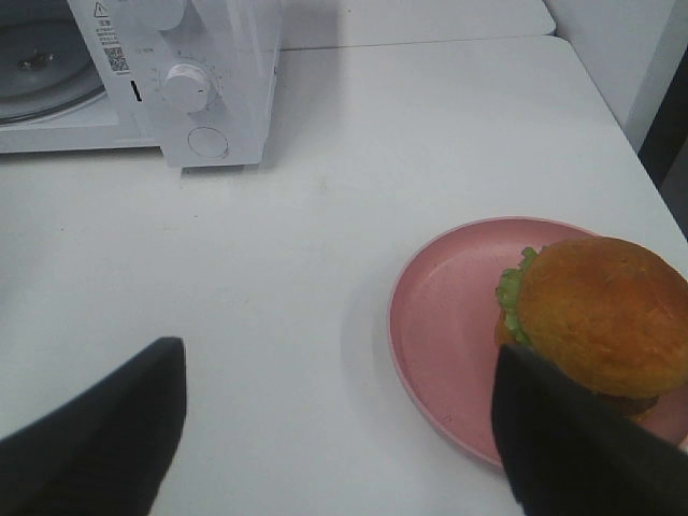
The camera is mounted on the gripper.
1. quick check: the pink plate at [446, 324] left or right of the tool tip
right
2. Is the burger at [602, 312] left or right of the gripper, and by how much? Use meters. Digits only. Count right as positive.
0.144
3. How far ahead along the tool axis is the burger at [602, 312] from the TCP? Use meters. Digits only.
0.157
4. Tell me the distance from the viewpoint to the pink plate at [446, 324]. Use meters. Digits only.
0.400
